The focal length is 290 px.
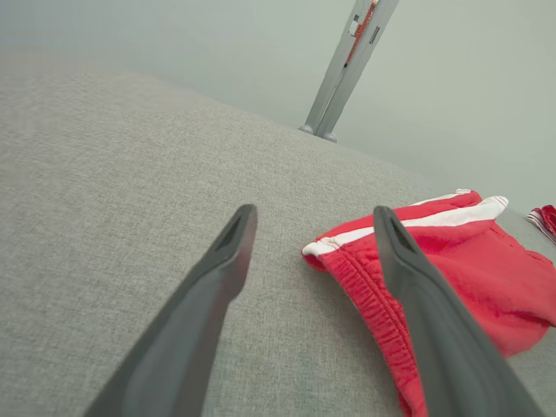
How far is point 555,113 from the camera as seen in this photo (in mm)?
628

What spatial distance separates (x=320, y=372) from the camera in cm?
16.5

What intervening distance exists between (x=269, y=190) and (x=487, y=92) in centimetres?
67.6

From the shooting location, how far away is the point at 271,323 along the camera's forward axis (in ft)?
0.579

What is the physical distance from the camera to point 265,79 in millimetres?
643

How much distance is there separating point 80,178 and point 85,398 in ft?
0.473

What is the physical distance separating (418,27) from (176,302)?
2.286 ft

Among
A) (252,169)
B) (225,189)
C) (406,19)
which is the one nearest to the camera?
(225,189)

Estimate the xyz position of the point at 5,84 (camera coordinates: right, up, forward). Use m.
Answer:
(-0.252, 0.114, 0.268)

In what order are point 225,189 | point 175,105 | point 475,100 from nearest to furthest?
point 225,189
point 175,105
point 475,100

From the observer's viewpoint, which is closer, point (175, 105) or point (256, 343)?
point (256, 343)

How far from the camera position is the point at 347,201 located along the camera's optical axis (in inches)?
11.25

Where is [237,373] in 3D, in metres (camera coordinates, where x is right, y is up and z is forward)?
(-0.021, -0.088, 0.154)

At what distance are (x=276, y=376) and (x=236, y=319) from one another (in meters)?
0.038

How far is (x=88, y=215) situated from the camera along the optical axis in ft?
0.634

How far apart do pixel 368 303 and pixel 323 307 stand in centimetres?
4.4

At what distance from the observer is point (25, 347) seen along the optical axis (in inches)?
5.45

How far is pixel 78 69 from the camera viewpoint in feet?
1.057

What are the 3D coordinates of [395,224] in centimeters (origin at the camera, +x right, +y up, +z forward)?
(4.1, -0.5, 9.5)

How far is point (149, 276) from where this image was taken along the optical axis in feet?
0.579

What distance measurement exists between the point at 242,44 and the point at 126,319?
1.979 feet

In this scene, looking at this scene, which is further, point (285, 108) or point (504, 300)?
point (285, 108)
